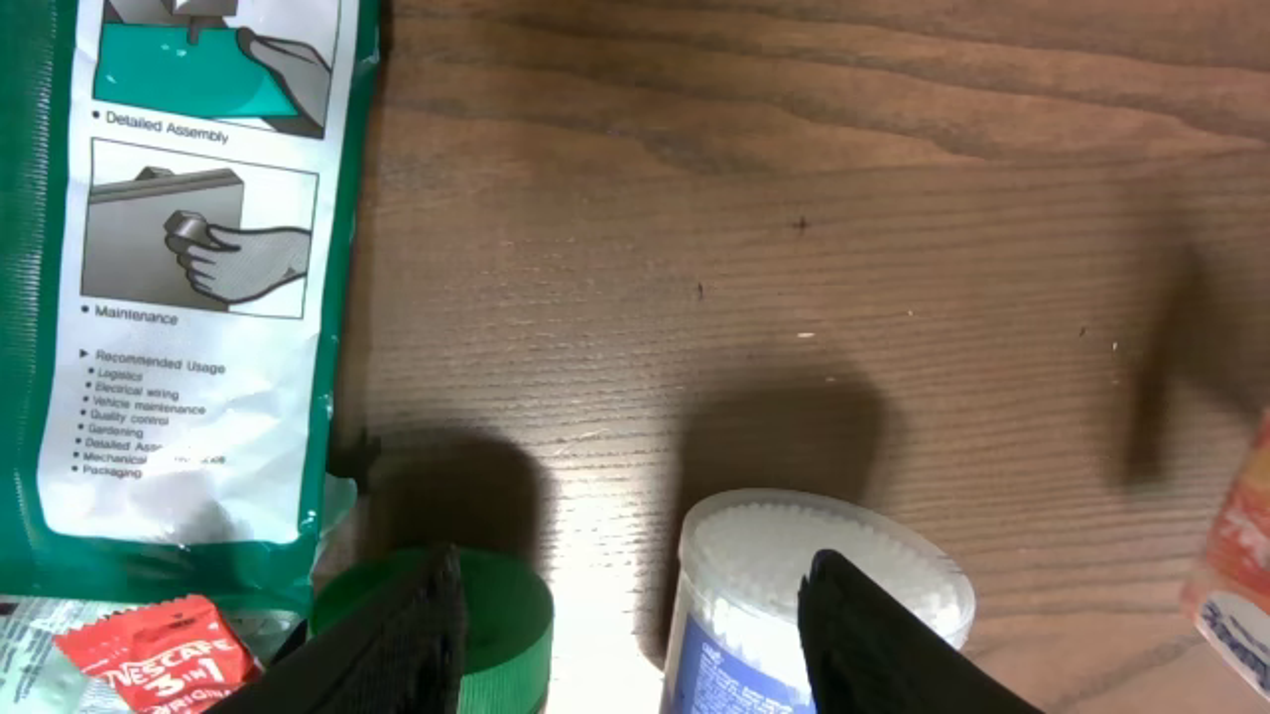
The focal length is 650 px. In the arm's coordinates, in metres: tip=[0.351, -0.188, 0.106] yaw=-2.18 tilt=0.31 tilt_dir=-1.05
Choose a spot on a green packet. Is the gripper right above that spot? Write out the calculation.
Green packet: at (187, 102)
Spot straight below the gripper: (588, 401)
Error right in the image: about -0.100 m
Error up in the image: about 0.084 m
Image right, in the arm's axes = (cos(yaw), sin(yaw)) = (cos(-2.18), sin(-2.18)) = (-0.572, -0.820)
Image up, in the arm's axes = (-sin(yaw), cos(yaw)) = (0.820, -0.572)
Move = error right * image right + error up * image up = -0.100 * (-0.572, -0.820) + 0.084 * (0.820, -0.572) = (0.126, 0.034) m
New position = tip + move = (0.351, -0.188) + (0.126, 0.034) = (0.477, -0.154) m
Length of the move = sqrt(0.126^2 + 0.034^2) = 0.131 m
Lined up (within 0.02 m)? 0.131 >= 0.02, so no
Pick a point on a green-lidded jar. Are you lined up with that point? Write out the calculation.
Green-lidded jar: at (505, 588)
Spot straight below the gripper: (588, 401)
Error right in the image: about -0.025 m
Error up in the image: about -0.049 m
Image right, in the arm's axes = (cos(yaw), sin(yaw)) = (cos(-2.18), sin(-2.18)) = (-0.572, -0.820)
Image up, in the arm's axes = (-sin(yaw), cos(yaw)) = (0.820, -0.572)
Move = error right * image right + error up * image up = -0.025 * (-0.572, -0.820) + (-0.049) * (0.820, -0.572) = (-0.026, 0.049) m
New position = tip + move = (0.351, -0.188) + (-0.026, 0.049) = (0.325, -0.139) m
Length of the move = sqrt((-0.026)^2 + 0.049^2) = 0.055 m
Lined up (within 0.02 m)? 0.055 >= 0.02, so no
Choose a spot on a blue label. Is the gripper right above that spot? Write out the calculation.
Blue label: at (721, 683)
Spot straight below the gripper: (588, 401)
Error right in the image: about 0.030 m
Error up in the image: about -0.058 m
Image right, in the arm's axes = (cos(yaw), sin(yaw)) = (cos(-2.18), sin(-2.18)) = (-0.572, -0.820)
Image up, in the arm's axes = (-sin(yaw), cos(yaw)) = (0.820, -0.572)
Move = error right * image right + error up * image up = 0.030 * (-0.572, -0.820) + (-0.058) * (0.820, -0.572) = (-0.065, 0.009) m
New position = tip + move = (0.351, -0.188) + (-0.065, 0.009) = (0.286, -0.179) m
Length of the move = sqrt((-0.065)^2 + 0.009^2) = 0.066 m
Lined up (within 0.02 m)? 0.066 >= 0.02, so no
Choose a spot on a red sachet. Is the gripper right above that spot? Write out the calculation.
Red sachet: at (165, 651)
Spot straight below the gripper: (588, 401)
Error right in the image: about -0.109 m
Error up in the image: about -0.053 m
Image right, in the arm's axes = (cos(yaw), sin(yaw)) = (cos(-2.18), sin(-2.18)) = (-0.572, -0.820)
Image up, in the arm's axes = (-sin(yaw), cos(yaw)) = (0.820, -0.572)
Move = error right * image right + error up * image up = -0.109 * (-0.572, -0.820) + (-0.053) * (0.820, -0.572) = (0.019, 0.120) m
New position = tip + move = (0.351, -0.188) + (0.019, 0.120) = (0.370, -0.068) m
Length of the move = sqrt(0.019^2 + 0.120^2) = 0.121 m
Lined up (within 0.02 m)? 0.121 >= 0.02, so no
